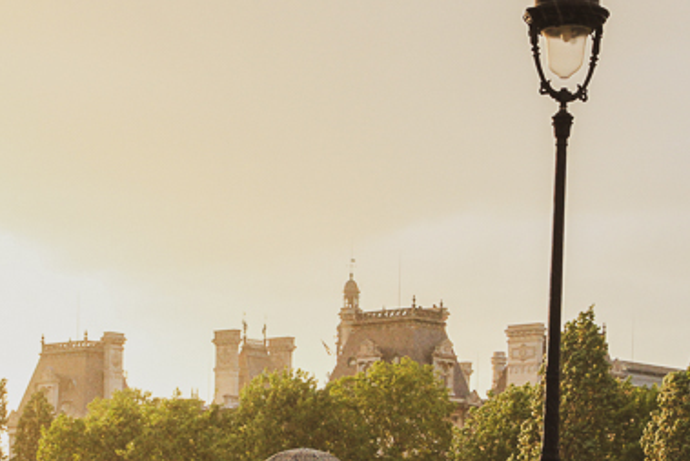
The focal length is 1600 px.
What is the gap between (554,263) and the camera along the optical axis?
15341 mm

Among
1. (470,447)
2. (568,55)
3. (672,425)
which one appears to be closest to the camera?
(568,55)

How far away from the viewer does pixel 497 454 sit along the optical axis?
217 ft

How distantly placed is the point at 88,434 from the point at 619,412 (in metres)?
22.4

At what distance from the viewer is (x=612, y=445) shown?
206 ft

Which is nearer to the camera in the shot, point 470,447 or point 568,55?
point 568,55

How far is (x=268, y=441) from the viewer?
6584 centimetres

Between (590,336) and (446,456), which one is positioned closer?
(590,336)

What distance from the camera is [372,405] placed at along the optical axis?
7133cm

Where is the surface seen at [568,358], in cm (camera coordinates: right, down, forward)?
(839, 479, 6044)

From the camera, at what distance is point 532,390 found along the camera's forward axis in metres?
64.2

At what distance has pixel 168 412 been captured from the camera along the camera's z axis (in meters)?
68.5

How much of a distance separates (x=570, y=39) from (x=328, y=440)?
172ft

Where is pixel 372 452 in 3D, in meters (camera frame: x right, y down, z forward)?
(1.16, 9.38, 67.43)

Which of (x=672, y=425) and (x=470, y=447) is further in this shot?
(x=470, y=447)

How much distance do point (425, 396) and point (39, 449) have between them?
17.9m

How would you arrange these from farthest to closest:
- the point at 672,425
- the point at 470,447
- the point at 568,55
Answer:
1. the point at 470,447
2. the point at 672,425
3. the point at 568,55

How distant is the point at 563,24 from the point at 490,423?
52953 mm

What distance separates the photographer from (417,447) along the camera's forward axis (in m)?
71.2

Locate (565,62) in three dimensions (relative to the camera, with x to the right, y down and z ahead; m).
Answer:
(2.07, -1.57, 15.30)

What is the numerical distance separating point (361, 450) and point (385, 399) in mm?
4949

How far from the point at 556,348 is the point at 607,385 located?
47.1 m

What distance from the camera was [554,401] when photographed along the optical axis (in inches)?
591
